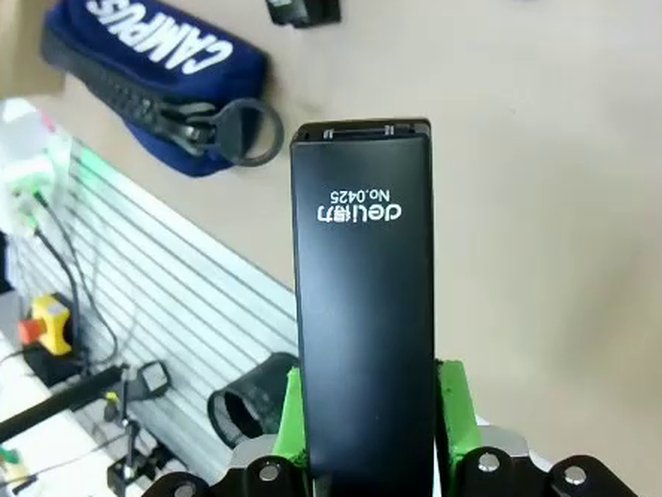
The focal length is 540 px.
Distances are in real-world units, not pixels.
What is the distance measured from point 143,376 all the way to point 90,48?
51.8 centimetres

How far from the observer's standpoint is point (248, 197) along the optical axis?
1.284 feet

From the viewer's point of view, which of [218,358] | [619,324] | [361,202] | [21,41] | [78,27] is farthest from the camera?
[218,358]

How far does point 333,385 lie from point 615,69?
0.226m

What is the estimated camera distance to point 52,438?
0.847 m

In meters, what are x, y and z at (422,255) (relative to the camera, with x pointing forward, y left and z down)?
(0.105, -0.018, 0.001)

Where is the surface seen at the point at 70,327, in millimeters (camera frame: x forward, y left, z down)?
(857, 449, 133)

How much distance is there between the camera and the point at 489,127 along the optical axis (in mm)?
284

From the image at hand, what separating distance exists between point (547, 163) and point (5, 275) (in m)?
2.416

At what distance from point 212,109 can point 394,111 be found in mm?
107

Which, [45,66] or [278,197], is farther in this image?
[45,66]

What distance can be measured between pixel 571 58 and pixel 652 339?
6.22 inches

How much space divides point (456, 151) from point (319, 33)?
0.115m

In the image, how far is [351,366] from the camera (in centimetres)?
10.9

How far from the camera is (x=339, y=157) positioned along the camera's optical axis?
0.346 ft

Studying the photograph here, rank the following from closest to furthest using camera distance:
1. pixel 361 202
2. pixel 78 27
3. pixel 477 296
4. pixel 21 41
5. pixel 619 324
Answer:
pixel 361 202
pixel 619 324
pixel 477 296
pixel 78 27
pixel 21 41

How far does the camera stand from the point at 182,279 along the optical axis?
0.682m

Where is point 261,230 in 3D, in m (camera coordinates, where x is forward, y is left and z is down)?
(0.393, 0.051, -0.013)

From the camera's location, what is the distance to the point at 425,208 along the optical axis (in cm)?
10.5

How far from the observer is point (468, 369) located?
0.331m

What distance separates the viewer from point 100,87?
333 mm

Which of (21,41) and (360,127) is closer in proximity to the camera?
(360,127)

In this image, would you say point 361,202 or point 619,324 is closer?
point 361,202
